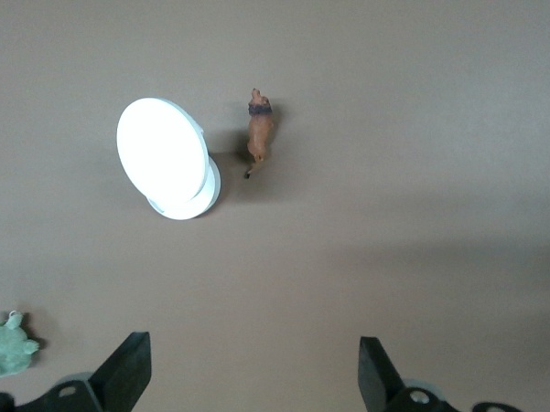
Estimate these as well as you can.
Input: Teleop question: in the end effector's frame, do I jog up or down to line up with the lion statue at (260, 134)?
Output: up
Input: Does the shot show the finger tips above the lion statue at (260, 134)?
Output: no
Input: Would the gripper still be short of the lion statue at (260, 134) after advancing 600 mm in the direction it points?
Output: no
